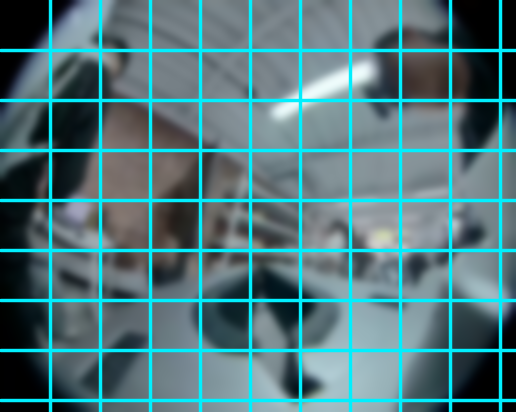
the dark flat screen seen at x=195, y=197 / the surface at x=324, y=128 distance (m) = 2.0
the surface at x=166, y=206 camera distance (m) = 1.4
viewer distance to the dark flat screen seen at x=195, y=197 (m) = 0.7
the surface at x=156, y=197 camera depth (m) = 1.3
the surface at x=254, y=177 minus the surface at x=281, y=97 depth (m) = 1.3
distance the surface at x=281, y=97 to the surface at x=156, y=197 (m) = 2.1
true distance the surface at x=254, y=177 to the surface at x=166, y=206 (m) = 1.8
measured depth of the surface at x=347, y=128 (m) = 1.5
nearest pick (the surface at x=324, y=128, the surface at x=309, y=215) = surface at x=324, y=128
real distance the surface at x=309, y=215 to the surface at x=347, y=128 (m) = 2.8
